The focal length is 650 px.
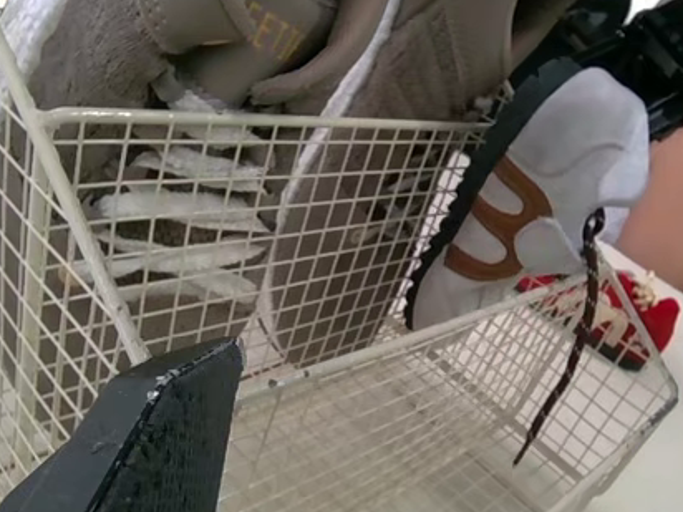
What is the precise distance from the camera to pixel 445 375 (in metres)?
0.403

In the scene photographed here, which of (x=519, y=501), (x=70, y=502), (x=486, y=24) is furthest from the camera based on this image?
(x=519, y=501)

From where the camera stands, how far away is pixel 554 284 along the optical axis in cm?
29.0

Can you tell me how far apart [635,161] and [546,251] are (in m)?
0.048

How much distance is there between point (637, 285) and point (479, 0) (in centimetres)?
37.0

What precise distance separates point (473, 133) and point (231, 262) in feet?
0.398

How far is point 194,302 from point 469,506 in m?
0.199

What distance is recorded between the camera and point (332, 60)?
0.680 ft

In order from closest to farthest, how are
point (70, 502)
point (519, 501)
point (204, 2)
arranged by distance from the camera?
point (70, 502) → point (204, 2) → point (519, 501)

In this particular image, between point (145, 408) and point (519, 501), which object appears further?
point (519, 501)

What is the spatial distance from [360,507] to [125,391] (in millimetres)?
275

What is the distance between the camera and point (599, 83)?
237mm

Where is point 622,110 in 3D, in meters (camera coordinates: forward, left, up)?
(0.235, -0.103, 0.054)

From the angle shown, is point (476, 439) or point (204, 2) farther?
point (476, 439)

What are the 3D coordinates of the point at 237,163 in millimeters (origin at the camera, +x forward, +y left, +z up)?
(226, 34, 31)

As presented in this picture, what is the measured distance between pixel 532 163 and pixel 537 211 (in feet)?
0.063

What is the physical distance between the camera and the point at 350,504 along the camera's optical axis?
32.4 cm

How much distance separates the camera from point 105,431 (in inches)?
2.70

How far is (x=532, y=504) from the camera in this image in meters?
0.358

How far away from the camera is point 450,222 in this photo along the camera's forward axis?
0.937ft

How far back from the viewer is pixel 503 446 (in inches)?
15.44

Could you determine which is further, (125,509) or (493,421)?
(493,421)

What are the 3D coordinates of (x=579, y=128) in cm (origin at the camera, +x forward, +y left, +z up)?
(23.9, -8.8, 4.7)
